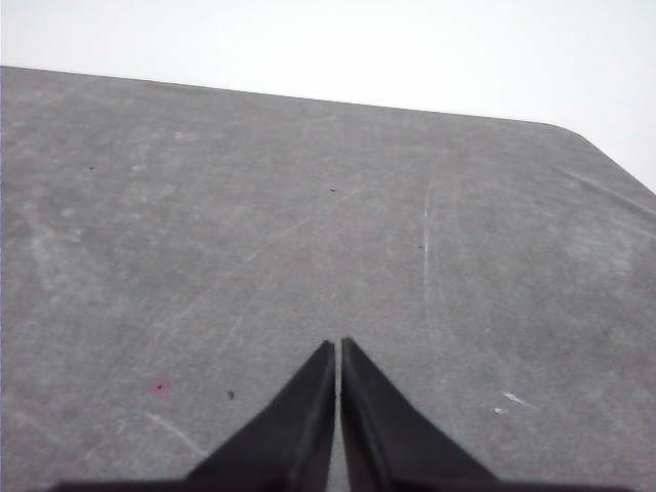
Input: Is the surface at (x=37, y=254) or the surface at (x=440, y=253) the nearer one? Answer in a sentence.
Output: The surface at (x=37, y=254) is nearer.
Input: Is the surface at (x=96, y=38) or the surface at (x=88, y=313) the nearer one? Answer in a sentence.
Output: The surface at (x=88, y=313) is nearer.
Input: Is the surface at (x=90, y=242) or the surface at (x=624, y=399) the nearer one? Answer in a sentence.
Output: The surface at (x=624, y=399) is nearer.
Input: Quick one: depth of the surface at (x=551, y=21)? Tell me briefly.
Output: Roughly 64.3cm from the viewpoint.
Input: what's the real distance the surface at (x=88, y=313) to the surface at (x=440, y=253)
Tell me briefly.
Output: ~25.8cm
